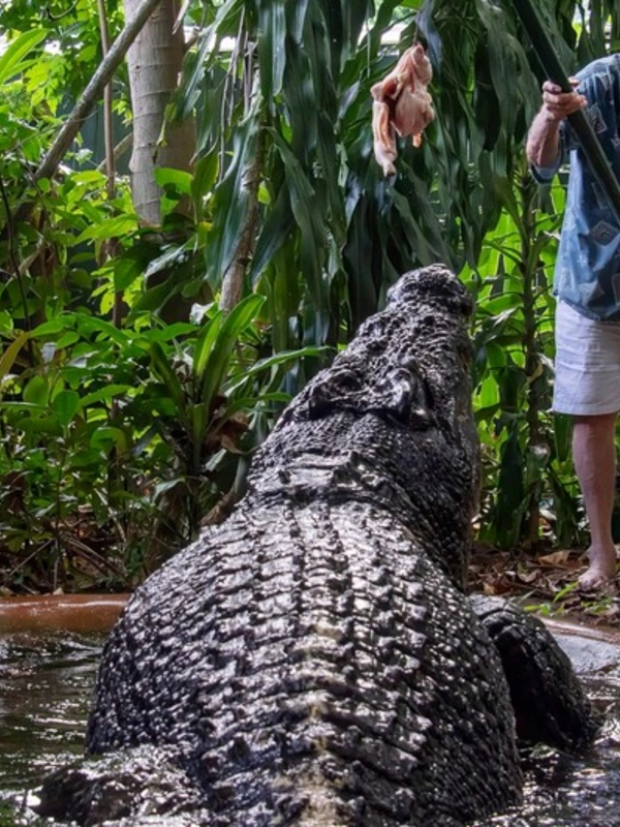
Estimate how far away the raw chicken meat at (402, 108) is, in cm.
349.0
